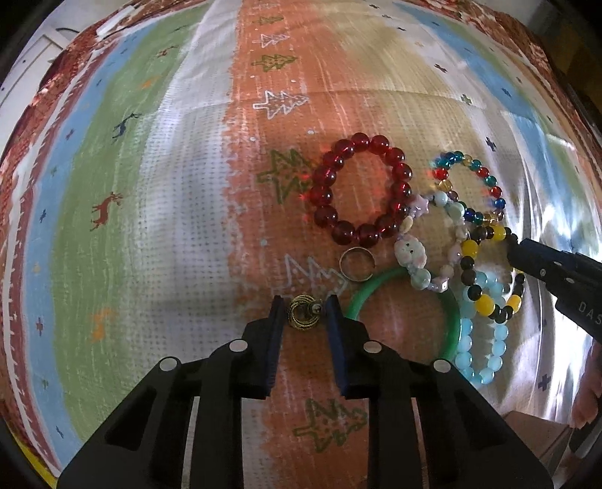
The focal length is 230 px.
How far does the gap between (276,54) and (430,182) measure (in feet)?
0.620

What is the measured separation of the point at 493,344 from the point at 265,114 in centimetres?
23.2

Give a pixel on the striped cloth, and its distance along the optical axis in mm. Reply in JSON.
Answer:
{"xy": [158, 225], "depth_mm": 121}

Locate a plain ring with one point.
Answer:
[342, 264]

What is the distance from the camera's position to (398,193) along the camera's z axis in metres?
0.131

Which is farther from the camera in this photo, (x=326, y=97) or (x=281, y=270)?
(x=326, y=97)

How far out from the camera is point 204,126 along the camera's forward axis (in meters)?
0.142

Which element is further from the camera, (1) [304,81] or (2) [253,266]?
(1) [304,81]

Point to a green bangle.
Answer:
[391, 275]

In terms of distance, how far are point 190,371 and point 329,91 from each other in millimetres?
200

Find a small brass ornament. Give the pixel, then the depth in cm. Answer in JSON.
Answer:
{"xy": [301, 320], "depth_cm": 11.5}

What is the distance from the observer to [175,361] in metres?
0.063

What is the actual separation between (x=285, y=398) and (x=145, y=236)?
0.125 meters

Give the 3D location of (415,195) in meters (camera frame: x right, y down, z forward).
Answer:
(0.070, -0.033, 0.132)

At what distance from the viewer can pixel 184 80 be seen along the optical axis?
0.158 meters

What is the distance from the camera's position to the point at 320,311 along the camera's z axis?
117mm

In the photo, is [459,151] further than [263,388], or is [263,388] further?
[459,151]

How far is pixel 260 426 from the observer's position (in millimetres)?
96

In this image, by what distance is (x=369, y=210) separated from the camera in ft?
0.430

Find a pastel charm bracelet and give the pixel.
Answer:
(412,252)

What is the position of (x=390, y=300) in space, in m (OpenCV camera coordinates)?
(0.047, 0.029, 0.120)

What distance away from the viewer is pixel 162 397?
46 mm

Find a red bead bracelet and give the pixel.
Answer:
(324,216)
